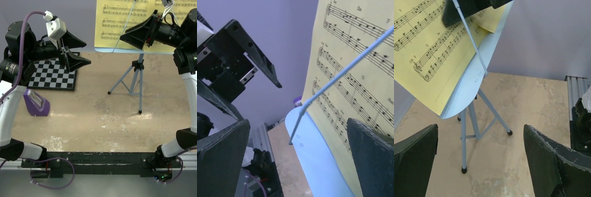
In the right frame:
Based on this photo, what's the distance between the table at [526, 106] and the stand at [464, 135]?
36.2 centimetres
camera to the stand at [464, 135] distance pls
51.3 centimetres
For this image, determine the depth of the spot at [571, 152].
8.9 centimetres
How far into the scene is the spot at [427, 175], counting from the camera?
12.0 centimetres
